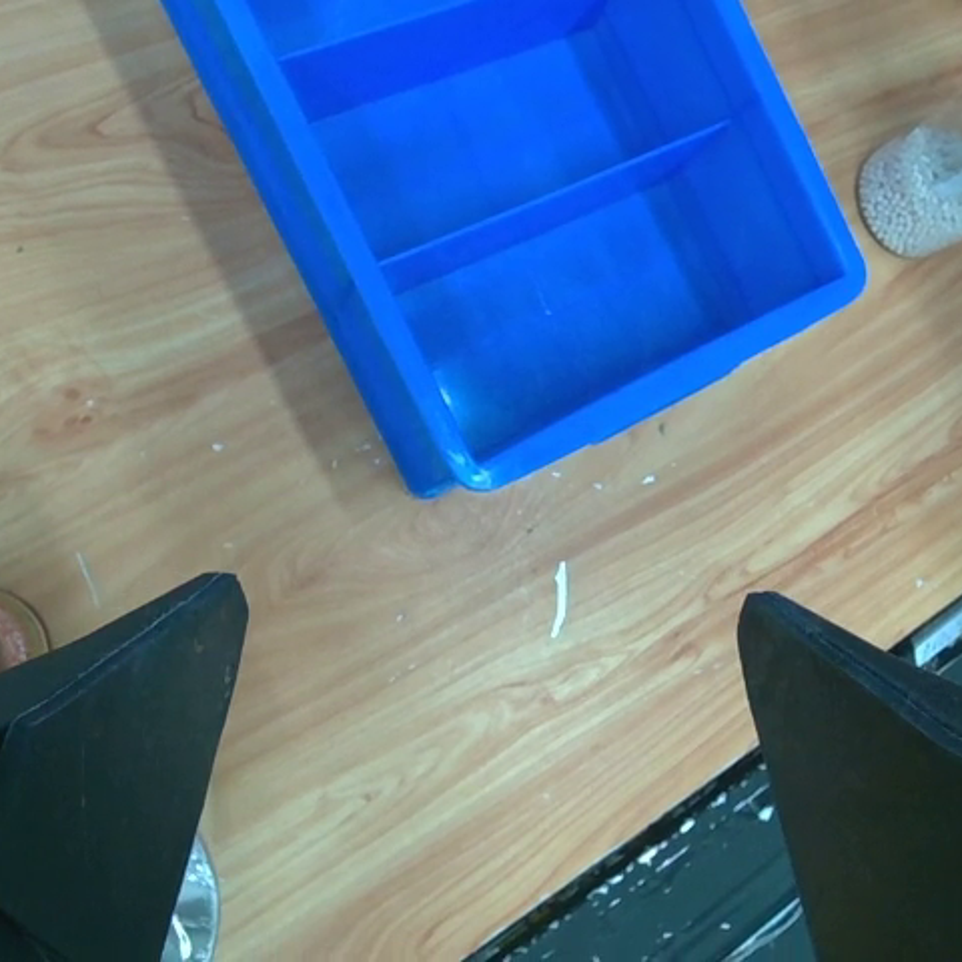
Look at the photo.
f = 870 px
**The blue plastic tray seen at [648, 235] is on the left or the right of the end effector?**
For the blue plastic tray seen at [648, 235], it's right.

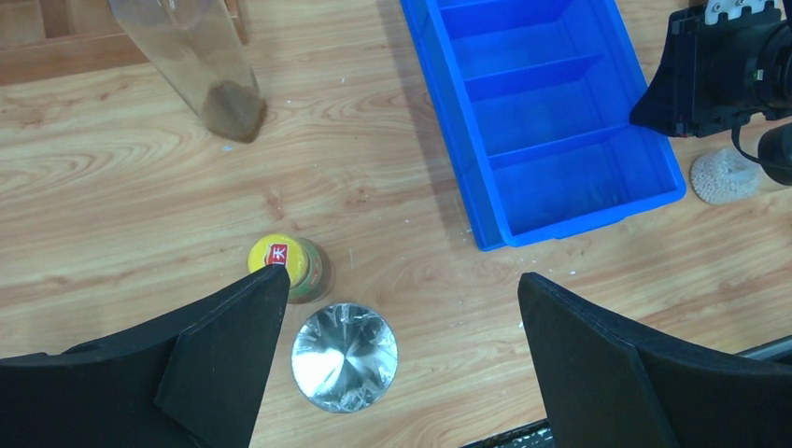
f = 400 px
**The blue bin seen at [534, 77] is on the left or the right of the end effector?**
For the blue bin seen at [534, 77], it's right.

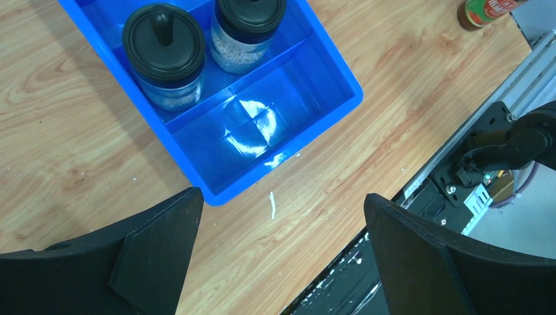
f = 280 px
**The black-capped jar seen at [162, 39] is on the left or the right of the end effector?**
For the black-capped jar seen at [162, 39], it's left.

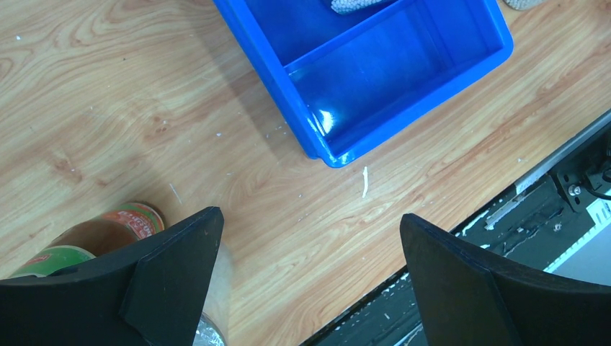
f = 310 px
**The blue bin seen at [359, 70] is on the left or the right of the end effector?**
For the blue bin seen at [359, 70], it's right.

